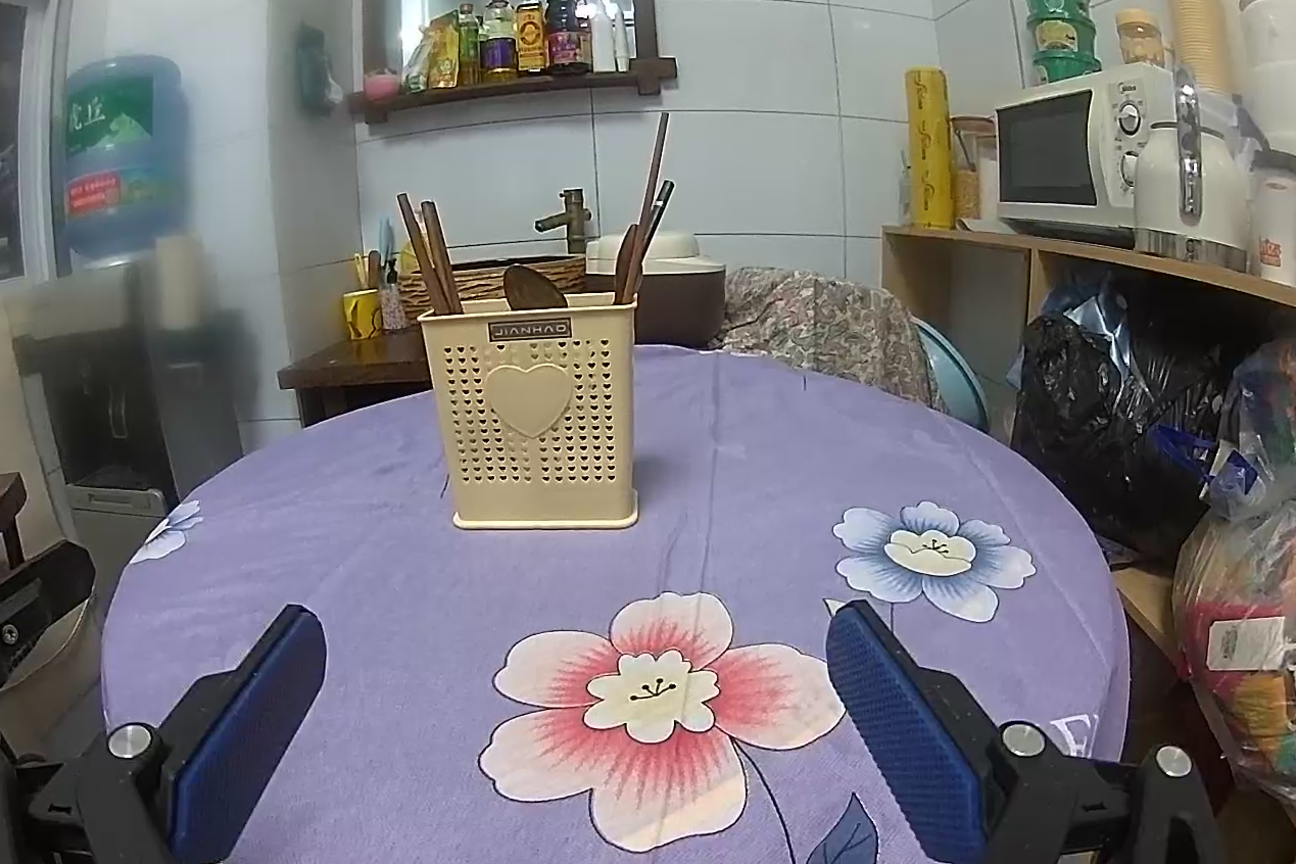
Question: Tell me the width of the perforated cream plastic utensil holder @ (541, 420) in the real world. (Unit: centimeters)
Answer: Approx. 13 cm

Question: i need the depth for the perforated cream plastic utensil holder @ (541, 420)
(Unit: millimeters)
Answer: Approx. 414 mm

